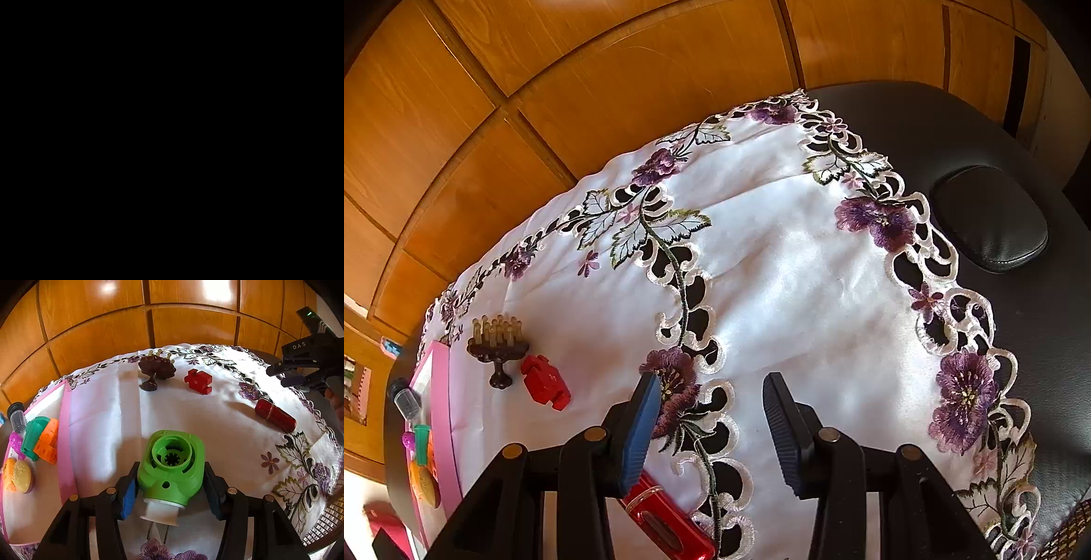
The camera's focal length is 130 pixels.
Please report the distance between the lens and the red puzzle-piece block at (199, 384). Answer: 7.7 in.
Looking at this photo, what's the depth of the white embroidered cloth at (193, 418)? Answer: 6.6 in.
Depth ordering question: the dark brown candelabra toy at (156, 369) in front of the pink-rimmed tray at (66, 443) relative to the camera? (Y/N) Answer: N.
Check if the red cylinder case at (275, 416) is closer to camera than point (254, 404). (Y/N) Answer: Y.
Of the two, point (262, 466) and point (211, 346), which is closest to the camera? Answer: Point (262, 466).
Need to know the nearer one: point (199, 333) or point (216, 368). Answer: Point (216, 368).
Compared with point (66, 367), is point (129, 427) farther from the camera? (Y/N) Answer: N.
